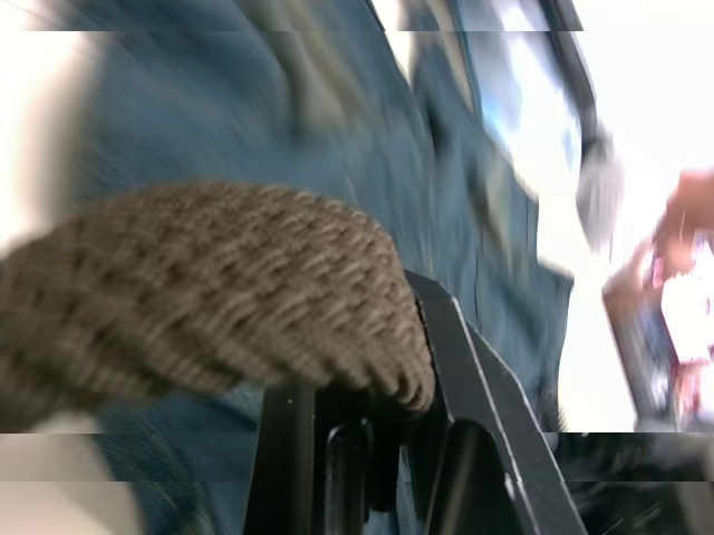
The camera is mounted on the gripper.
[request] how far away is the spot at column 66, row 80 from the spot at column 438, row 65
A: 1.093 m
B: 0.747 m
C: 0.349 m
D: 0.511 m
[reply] C
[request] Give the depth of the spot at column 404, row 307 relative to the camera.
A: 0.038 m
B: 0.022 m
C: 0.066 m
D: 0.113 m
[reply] C
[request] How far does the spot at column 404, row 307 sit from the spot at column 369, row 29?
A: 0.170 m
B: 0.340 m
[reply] B
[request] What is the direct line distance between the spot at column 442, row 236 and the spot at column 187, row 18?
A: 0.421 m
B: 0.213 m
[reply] B
